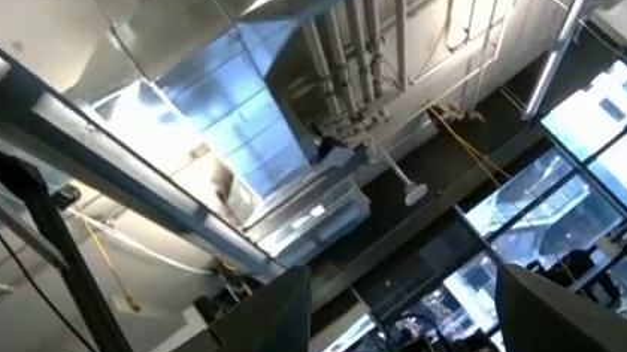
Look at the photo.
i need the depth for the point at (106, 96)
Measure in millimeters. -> About 2459 millimeters from the camera.
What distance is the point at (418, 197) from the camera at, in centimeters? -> I'd say 475.8 centimeters.
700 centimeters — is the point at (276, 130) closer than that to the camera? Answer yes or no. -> yes
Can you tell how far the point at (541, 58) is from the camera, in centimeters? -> Somewhere near 492.1 centimeters.
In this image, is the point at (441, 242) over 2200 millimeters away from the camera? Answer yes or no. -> yes
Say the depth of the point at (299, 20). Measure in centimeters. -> 254.1 centimeters, roughly.
